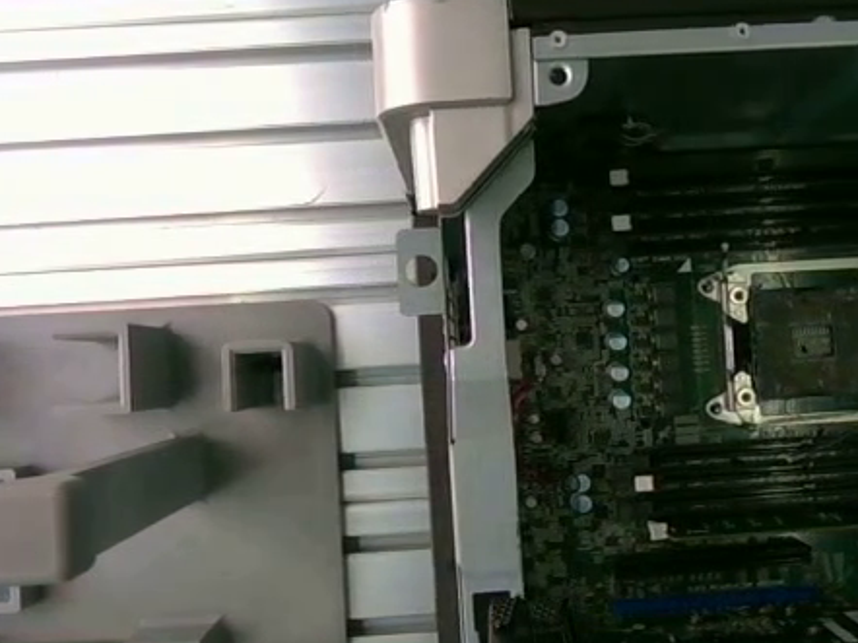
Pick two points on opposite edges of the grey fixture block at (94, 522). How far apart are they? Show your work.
Real span ≈ 3.0 cm
Edges: (80, 468), (102, 553)
Apparent span = √((102 - 80)² + (553 - 468)²) = 88 px
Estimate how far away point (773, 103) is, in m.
0.28
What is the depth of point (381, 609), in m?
0.37
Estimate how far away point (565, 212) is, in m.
0.35
